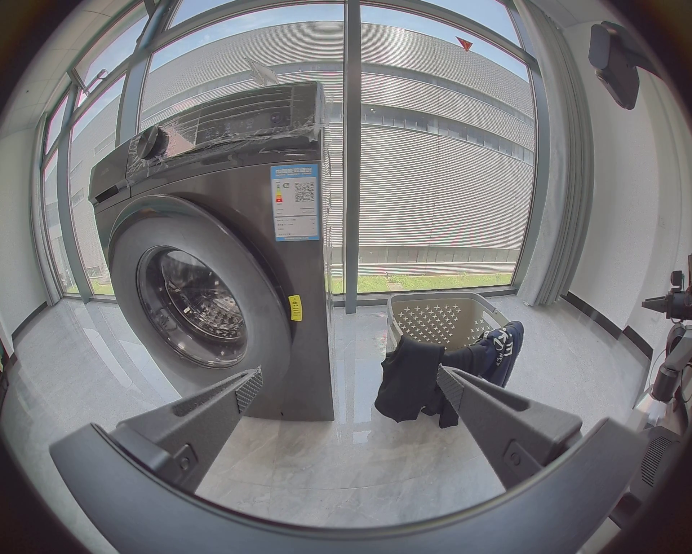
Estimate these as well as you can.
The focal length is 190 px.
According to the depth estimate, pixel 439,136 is 863 millimeters from the camera.
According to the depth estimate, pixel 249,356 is 343 millimeters from the camera.
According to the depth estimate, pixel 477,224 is 1110 millimeters from the camera.
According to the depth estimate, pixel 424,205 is 1040 millimeters from the camera.
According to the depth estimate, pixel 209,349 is 410 millimeters from the camera.
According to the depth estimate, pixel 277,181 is 236 millimeters from the camera.
